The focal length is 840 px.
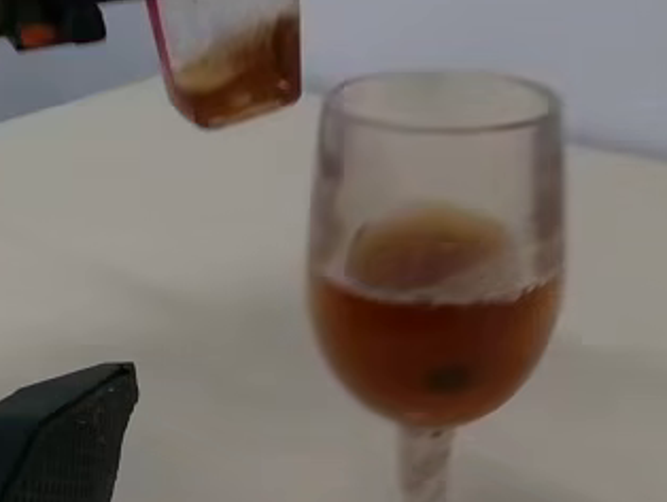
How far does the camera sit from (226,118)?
343 mm

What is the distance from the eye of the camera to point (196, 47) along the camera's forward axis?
319mm

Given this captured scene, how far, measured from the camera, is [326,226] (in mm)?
207

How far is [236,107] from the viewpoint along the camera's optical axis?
0.341 meters

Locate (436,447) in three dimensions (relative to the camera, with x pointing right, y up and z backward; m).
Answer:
(0.032, -0.062, -0.259)

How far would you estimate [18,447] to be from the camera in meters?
0.070

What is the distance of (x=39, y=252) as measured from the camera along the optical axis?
21.22 inches

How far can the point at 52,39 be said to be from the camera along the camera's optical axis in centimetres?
28.4

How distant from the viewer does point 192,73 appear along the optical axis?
32.5 cm

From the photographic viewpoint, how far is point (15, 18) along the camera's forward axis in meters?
0.273
